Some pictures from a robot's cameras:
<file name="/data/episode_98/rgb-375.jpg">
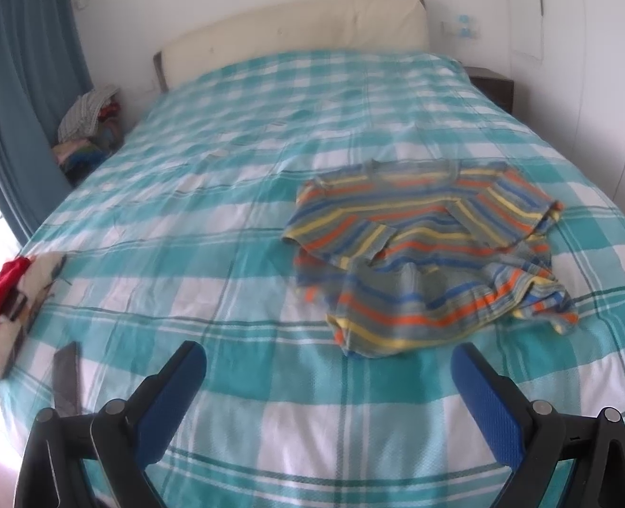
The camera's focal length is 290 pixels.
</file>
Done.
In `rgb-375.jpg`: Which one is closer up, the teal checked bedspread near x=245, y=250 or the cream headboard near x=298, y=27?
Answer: The teal checked bedspread
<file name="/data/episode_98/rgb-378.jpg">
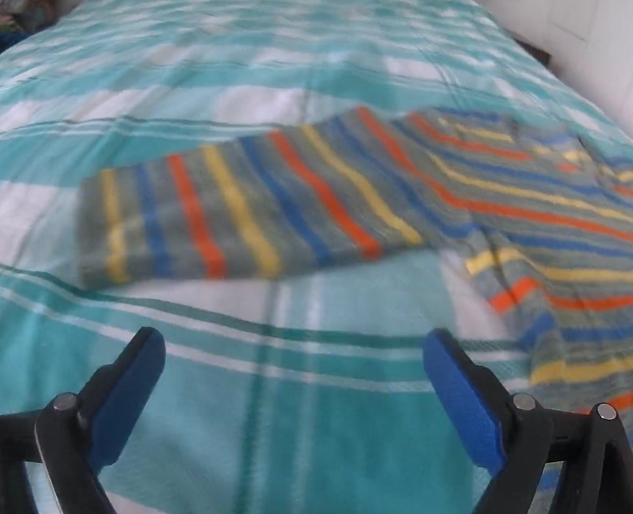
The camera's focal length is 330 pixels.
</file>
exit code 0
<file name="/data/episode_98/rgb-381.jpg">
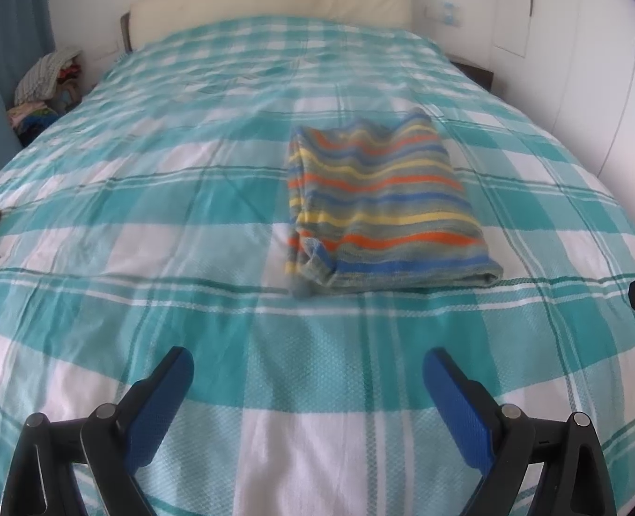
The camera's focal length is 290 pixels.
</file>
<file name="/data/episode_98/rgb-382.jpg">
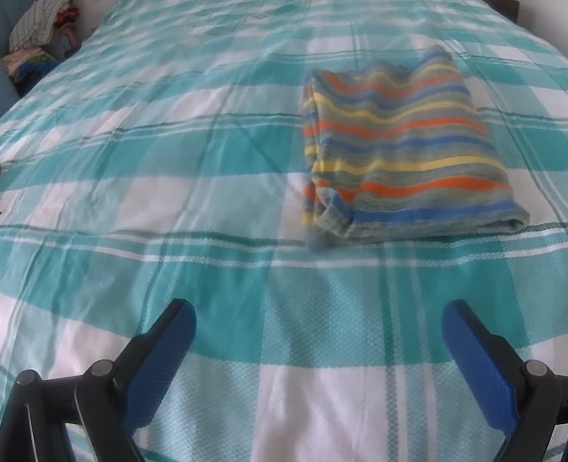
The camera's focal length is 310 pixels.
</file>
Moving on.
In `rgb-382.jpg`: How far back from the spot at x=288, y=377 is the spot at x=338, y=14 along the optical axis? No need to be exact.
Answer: 18 inches
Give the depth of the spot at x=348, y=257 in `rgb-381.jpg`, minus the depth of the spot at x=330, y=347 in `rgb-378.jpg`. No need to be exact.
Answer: 2 inches
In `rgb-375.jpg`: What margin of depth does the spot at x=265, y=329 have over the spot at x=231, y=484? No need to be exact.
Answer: 5 inches
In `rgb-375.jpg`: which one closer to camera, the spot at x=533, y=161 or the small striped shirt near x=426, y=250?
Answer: The small striped shirt near x=426, y=250
